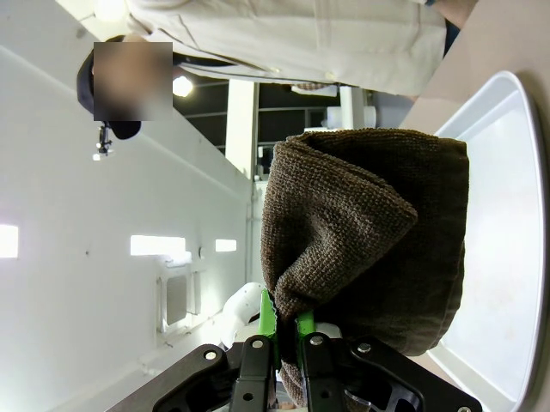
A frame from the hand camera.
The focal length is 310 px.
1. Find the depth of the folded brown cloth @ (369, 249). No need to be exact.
I'd say 0.1 metres.
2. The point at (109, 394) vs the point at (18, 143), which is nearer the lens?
The point at (18, 143), by the look of it.
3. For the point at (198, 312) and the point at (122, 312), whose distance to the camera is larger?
The point at (198, 312) is more distant.
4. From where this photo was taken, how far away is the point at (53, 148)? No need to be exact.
That's 1.7 metres.
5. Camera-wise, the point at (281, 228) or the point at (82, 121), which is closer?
The point at (281, 228) is nearer the lens.
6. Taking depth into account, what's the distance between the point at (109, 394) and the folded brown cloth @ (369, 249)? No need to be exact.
Roughly 2.6 metres.
